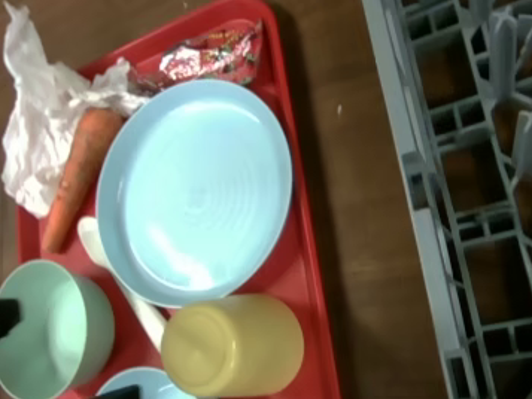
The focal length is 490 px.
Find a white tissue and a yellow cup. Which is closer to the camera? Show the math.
White tissue: at (57, 94), depth ≈ 42.4 cm
Yellow cup: at (231, 343), depth ≈ 28.1 cm
Depths: 28.1 < 42.4
Closer: yellow cup
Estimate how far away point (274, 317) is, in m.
0.33
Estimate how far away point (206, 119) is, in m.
0.41
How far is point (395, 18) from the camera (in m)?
0.27
